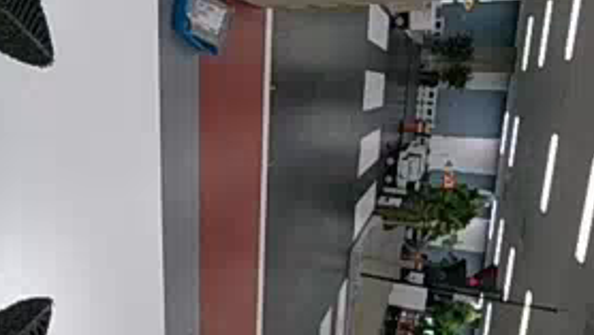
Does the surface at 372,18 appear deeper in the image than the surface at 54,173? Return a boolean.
True
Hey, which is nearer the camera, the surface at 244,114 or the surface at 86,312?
The surface at 86,312
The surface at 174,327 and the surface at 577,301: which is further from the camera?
The surface at 577,301
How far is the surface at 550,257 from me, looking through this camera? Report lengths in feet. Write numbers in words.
Twenty-four feet
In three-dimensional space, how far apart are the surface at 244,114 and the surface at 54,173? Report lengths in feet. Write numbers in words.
Eight feet
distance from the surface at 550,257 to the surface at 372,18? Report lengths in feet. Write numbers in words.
Fourteen feet
